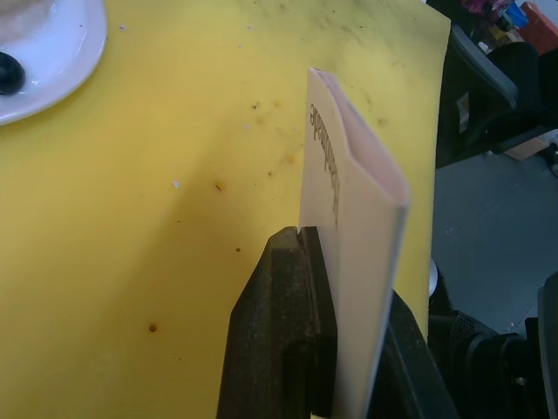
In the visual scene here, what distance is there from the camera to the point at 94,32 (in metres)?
0.132

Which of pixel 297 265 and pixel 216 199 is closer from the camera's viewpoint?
pixel 297 265

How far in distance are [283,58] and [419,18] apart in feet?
0.686

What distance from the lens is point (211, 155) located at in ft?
0.482

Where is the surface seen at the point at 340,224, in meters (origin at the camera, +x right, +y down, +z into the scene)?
(0.011, 0.003, 0.060)

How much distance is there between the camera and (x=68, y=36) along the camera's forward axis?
12.6 cm

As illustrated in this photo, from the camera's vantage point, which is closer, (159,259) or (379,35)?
(159,259)

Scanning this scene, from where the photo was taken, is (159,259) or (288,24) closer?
(159,259)

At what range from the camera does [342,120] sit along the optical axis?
0.219ft

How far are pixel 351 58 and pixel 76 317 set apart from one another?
0.229 metres

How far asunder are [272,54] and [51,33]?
0.114 meters

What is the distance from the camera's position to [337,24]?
25.6 centimetres

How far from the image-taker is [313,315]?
60 millimetres

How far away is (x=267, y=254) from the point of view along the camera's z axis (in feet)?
0.243

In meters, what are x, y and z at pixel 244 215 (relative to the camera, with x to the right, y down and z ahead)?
(-0.014, 0.002, 0.142)

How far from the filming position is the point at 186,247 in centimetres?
12.3

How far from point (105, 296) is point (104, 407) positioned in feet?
0.098
